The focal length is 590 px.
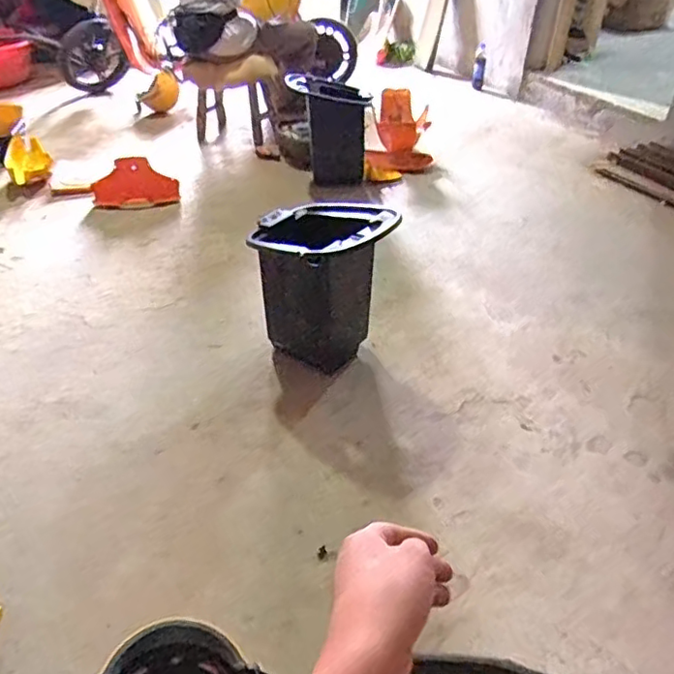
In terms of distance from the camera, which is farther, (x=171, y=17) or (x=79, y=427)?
(x=171, y=17)

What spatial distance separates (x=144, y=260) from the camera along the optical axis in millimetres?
1679

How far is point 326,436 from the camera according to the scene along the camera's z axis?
1.197 m

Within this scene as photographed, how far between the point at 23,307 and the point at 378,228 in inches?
38.04

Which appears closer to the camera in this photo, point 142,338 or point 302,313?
point 302,313

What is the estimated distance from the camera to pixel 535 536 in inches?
39.49

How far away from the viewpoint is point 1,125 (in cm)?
230.8

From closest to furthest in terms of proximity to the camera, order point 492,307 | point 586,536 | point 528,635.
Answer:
point 528,635
point 586,536
point 492,307

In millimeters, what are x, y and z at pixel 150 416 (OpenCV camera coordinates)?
(-387, 166, 1223)

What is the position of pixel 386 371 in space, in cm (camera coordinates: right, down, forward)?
(11.5, 7.9, 136.3)

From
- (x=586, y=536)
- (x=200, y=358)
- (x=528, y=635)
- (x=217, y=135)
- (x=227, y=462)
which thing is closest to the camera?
(x=528, y=635)

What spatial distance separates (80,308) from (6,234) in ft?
1.654

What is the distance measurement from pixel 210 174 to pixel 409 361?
117.8 centimetres

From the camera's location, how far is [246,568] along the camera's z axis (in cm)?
97.8

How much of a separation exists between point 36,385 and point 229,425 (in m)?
0.459

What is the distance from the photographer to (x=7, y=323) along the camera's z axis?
1468mm

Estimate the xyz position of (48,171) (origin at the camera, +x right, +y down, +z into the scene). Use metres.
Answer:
(-1.009, -0.578, 2.066)

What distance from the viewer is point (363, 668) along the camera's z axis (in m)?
0.318

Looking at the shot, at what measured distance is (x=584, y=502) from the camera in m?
1.066

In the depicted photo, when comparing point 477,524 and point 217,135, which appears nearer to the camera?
point 477,524

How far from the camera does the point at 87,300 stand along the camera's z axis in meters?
1.530

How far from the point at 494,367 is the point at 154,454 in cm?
76.4

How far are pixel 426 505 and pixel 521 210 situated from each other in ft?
4.267
